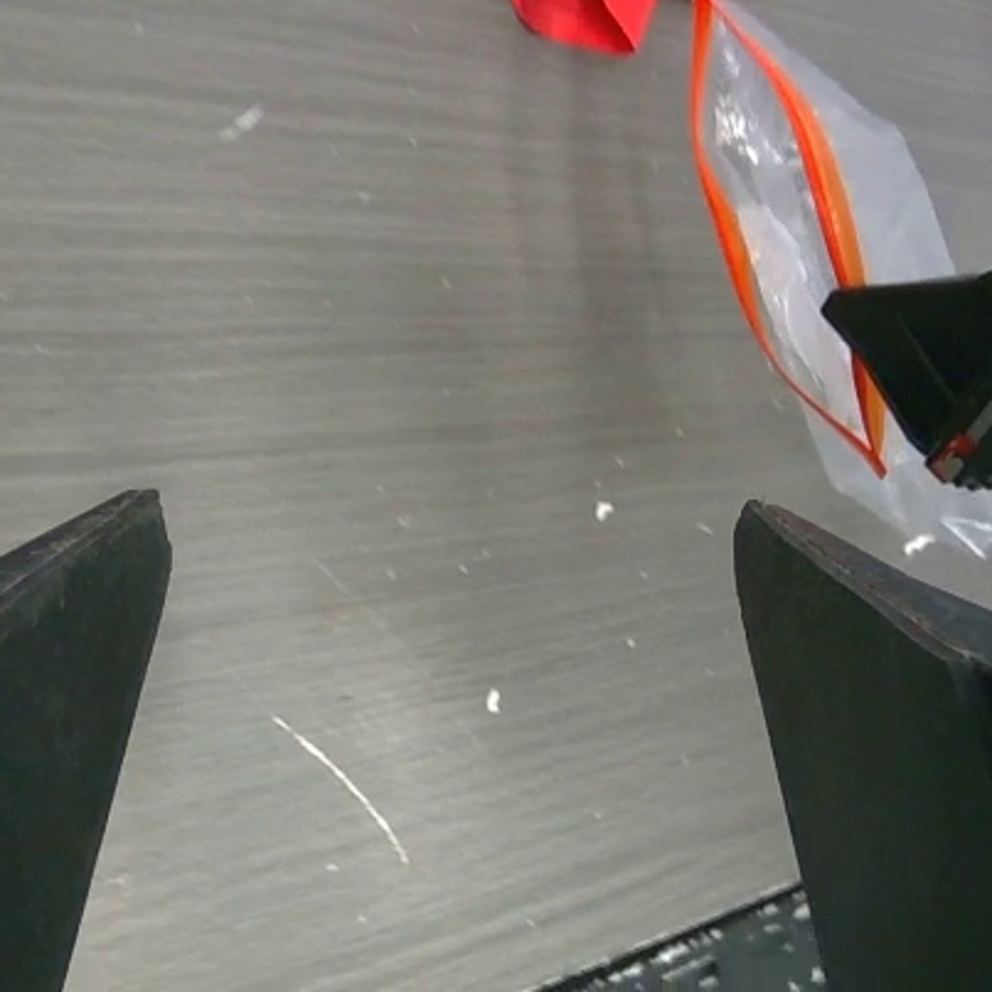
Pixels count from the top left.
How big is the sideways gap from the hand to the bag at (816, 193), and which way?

Right: 144 mm

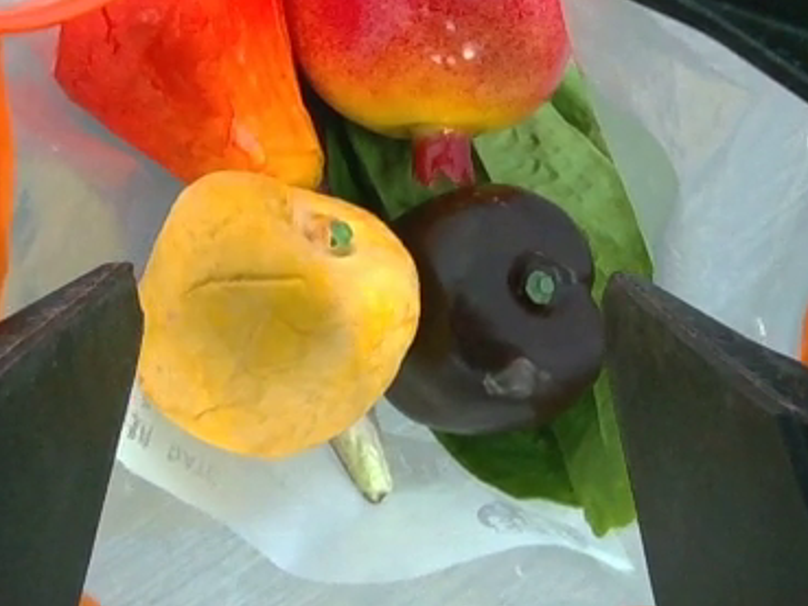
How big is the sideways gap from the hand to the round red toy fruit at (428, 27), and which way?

Right: 12 mm

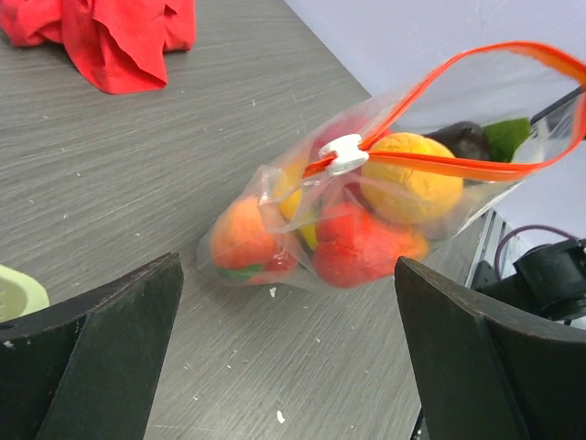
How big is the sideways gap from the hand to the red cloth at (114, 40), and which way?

Left: 171 mm

